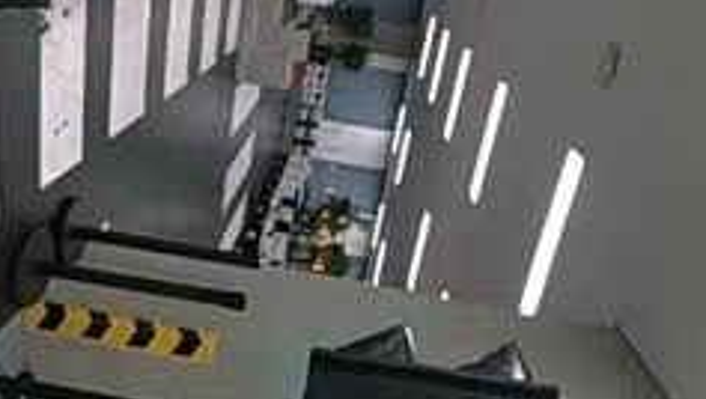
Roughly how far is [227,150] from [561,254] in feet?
12.847

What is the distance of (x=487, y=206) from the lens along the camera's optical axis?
20.690 feet

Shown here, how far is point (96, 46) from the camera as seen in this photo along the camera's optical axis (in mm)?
2826

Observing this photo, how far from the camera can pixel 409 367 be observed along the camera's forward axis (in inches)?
72.77

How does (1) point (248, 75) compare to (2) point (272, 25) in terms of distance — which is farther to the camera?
(2) point (272, 25)

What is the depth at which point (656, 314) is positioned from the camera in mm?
3035

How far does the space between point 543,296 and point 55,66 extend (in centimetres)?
335.4

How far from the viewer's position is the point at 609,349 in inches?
122.85

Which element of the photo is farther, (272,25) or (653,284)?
(272,25)

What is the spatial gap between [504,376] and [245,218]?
321.86 inches

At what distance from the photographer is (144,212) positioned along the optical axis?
4090 millimetres

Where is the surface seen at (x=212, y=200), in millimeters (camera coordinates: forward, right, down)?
(6532, -1444, 15)

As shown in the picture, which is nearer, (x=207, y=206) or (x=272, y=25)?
(x=207, y=206)

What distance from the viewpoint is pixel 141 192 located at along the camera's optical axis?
3956mm

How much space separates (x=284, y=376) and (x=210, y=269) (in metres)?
0.867

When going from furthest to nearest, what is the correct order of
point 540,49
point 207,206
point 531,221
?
point 207,206 > point 540,49 > point 531,221

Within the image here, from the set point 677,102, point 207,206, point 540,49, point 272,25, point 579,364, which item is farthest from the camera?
point 272,25

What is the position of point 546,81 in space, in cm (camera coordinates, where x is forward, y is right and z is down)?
(521.2, 149.8, -92.2)

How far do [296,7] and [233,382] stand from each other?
793.4cm

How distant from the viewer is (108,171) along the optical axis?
326.2cm

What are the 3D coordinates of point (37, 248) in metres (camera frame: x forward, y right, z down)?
(2.473, -1.263, 0.197)

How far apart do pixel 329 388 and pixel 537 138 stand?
12.448ft

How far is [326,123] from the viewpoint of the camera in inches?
607.02
